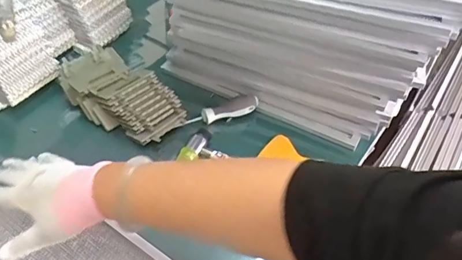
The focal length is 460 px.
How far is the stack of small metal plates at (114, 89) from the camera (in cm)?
68.8
